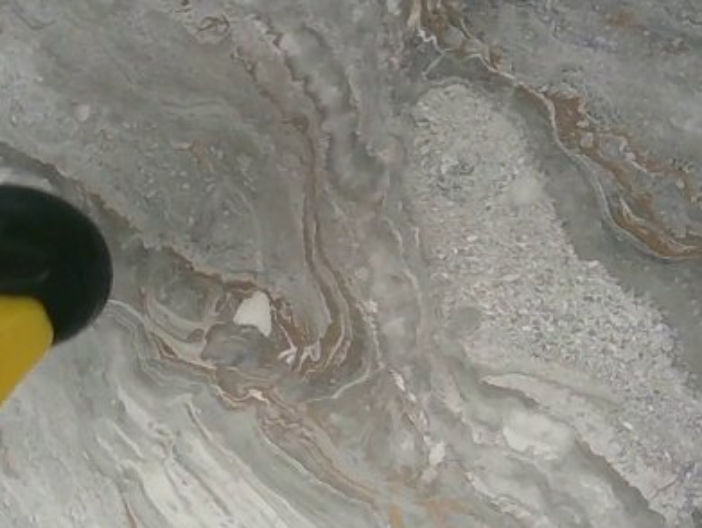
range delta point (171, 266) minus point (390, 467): 7.7 centimetres
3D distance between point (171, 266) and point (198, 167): 5.2 centimetres
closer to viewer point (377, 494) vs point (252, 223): point (377, 494)
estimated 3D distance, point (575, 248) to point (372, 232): 8.3 centimetres
